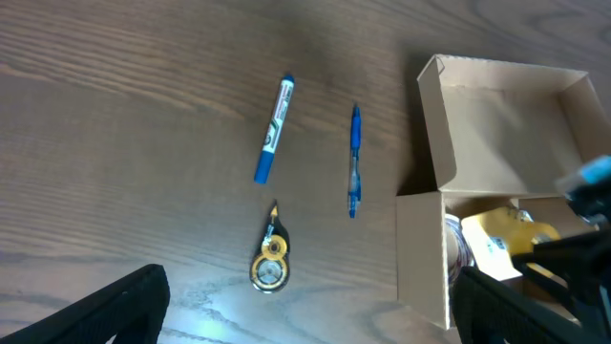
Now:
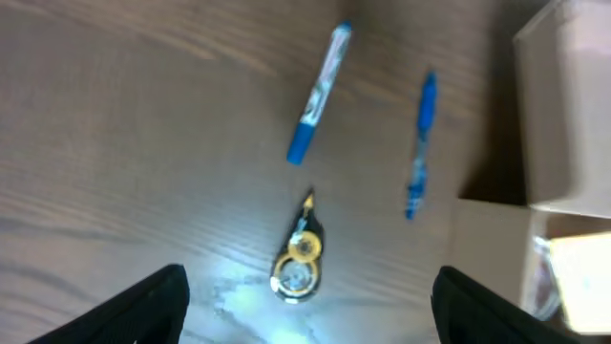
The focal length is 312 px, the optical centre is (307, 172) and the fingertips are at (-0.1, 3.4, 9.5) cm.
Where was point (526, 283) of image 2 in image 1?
[444, 251]
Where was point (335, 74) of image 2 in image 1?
[285, 113]
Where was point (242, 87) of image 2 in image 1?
[214, 128]
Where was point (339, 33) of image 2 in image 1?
[285, 83]
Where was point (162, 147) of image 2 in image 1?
[152, 180]
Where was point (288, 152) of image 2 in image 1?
[255, 175]
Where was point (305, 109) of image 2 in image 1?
[265, 141]
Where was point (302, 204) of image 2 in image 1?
[269, 214]
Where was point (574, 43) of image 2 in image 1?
[449, 83]
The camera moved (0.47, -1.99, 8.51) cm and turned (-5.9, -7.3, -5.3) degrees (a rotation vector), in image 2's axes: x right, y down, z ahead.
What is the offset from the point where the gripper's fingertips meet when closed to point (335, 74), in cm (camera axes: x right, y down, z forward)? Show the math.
Match in image 1: (285, 113)
Lens distortion: small
Corrected for the turn = (285, 113) rotated by (5.9, 7.3, 5.3) degrees = (332, 79)
Parallax in y = 79 − 74 = 5 px, too small to triangulate
Estimated depth ≈ 29.0 cm
Right of the camera = (x − centre x) × depth / focal length = (335 − 307) × 29.0 / 312 = 2.6 cm
Down from the camera = (y − centre y) × depth / focal length = (74 − 172) × 29.0 / 312 = -9.1 cm
From the fingertips = (right, down, depth) − fingertips = (2.6, -9.1, 29.0) − (-0.1, 3.4, 9.5) = (2.7, -12.5, 19.5) cm
Between the fingers? no
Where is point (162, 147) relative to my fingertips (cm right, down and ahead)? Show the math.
Match in image 1: (152, 180)
Lens distortion: small
Corrected for the turn = (152, 180) rotated by (5.9, 7.3, 5.3) degrees = (200, 136)
Parallax in x = 200 − 162 = 38 px
Pixels from centre = 200 − 307 = -107 px
Depth = (focal length × move right − pixels from centre × move ahead) / parallax = (312 × 0.47 − (-107) × 8.51) / 38 = (146.64 − (-910.57)) / 38 = 1057.21 / 38 = 27.8 cm
Right of the camera = (x − centre x) × depth / focal length = (162 − 307) × 27.8 / 312 = -12.9 cm
Down from the camera = (y − centre y) × depth / focal length = (147 − 172) × 27.8 / 312 = -2.2 cm
From the fingertips = (right, down, depth) − fingertips = (-12.9, -2.2, 27.8) − (-0.1, 3.4, 9.5) = (-12.8, -5.6, 18.3) cm
Between the fingers? no
